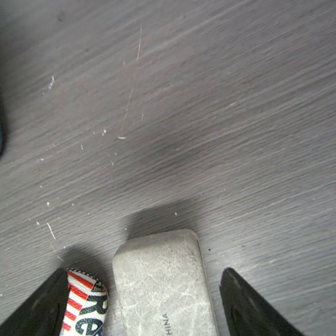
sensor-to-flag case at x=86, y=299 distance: 14.4 cm
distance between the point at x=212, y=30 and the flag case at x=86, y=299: 23.4 cm
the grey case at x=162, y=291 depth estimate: 13.4 cm
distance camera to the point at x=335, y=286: 15.8 cm
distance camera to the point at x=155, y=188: 16.8 cm
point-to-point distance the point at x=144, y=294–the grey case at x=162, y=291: 1.4 cm
